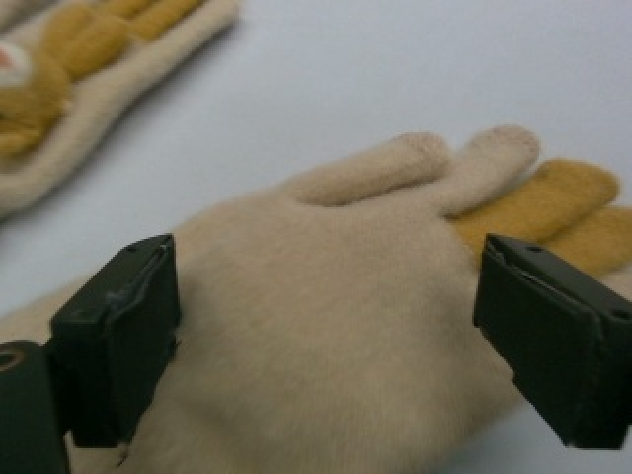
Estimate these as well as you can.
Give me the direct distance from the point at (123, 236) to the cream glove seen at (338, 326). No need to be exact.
0.08 meters.
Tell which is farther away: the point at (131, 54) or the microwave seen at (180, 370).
Can't see any microwave.
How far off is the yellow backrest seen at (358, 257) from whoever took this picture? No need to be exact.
Yellow backrest not visible.
